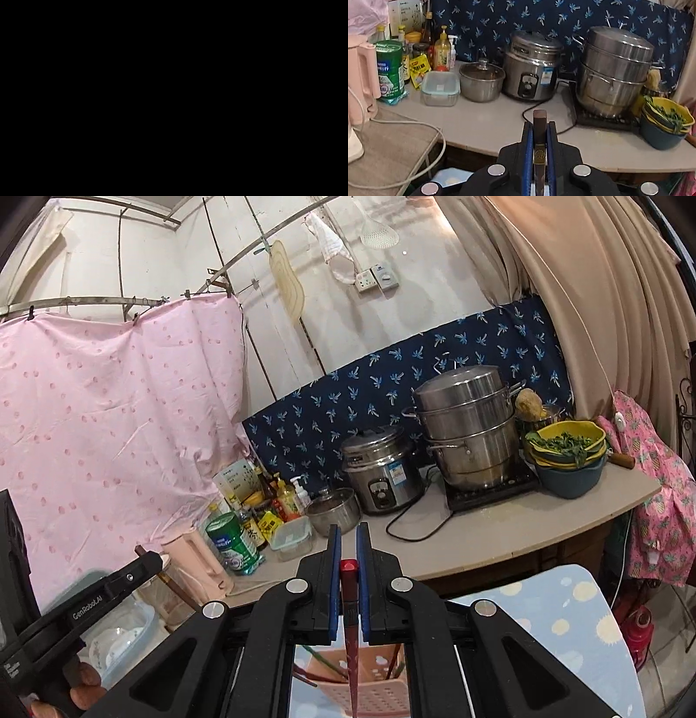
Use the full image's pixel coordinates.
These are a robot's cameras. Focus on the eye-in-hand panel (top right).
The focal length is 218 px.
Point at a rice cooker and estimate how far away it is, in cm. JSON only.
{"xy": [532, 67], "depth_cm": 83.6}
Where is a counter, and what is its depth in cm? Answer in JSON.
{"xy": [485, 121], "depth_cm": 72.7}
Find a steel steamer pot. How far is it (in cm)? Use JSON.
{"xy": [616, 71], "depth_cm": 73.6}
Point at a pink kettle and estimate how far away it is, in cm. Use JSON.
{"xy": [358, 71], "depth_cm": 44.3}
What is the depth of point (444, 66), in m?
0.926
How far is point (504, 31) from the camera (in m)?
1.091
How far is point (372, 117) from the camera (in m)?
0.521
